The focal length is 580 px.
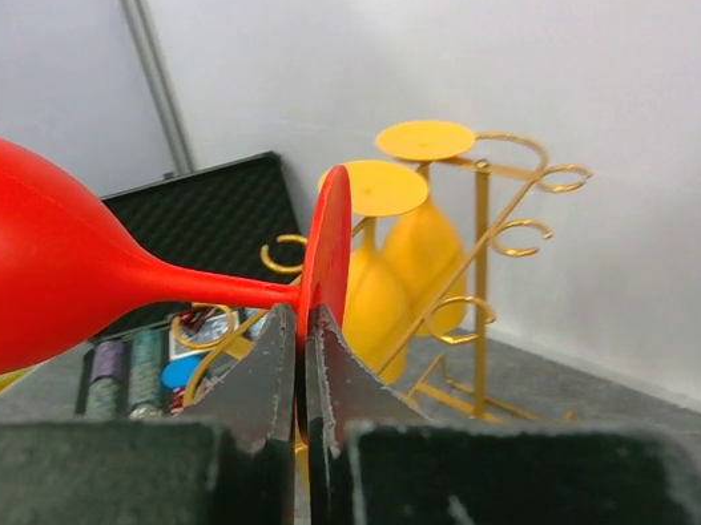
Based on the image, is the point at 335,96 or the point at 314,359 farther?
the point at 335,96

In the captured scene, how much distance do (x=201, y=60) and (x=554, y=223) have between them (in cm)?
55.8

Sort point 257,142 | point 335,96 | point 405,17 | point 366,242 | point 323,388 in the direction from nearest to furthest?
1. point 323,388
2. point 366,242
3. point 405,17
4. point 335,96
5. point 257,142

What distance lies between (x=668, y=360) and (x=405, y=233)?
36.4cm

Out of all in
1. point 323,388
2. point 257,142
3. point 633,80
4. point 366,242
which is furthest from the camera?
point 257,142

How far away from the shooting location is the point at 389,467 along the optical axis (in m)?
0.033

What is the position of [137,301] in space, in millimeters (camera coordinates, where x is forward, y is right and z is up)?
(162, -62, -11)

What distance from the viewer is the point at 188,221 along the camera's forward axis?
2.701ft

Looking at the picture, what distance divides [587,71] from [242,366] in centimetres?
53.6

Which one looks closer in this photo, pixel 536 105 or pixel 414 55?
pixel 536 105

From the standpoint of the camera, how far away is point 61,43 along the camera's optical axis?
0.787 metres

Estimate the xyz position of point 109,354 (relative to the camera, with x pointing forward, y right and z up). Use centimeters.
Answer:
(71.7, -30.9, -11.8)

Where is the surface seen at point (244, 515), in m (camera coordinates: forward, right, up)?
(0.043, -0.008, -0.019)

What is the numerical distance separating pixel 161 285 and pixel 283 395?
85 mm

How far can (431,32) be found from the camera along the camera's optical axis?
61.1 cm

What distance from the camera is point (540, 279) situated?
0.697 meters

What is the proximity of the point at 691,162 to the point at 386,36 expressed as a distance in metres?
0.331

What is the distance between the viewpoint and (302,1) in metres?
0.685

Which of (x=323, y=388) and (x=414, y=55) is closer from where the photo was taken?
(x=323, y=388)

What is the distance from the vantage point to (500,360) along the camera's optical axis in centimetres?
71.5

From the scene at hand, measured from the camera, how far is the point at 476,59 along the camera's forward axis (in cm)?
59.7

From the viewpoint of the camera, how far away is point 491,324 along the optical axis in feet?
2.546
